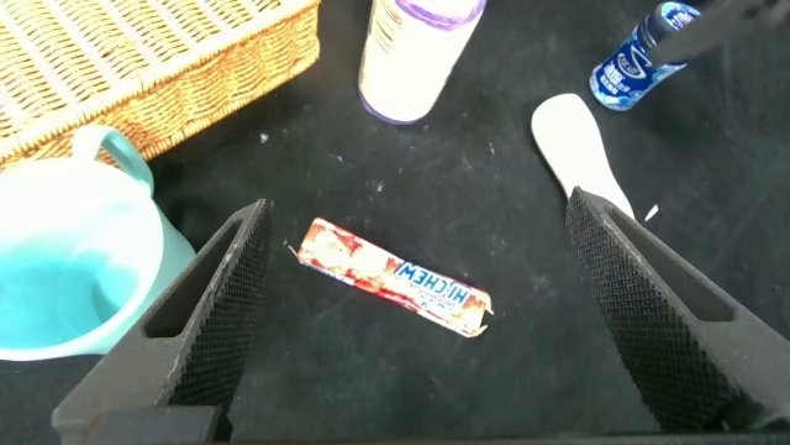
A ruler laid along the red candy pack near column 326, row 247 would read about twelve centimetres.
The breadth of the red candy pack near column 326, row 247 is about three centimetres.
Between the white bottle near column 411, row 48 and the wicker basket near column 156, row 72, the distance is fifteen centimetres.
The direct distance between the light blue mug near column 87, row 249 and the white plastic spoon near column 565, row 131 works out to thirty-three centimetres.
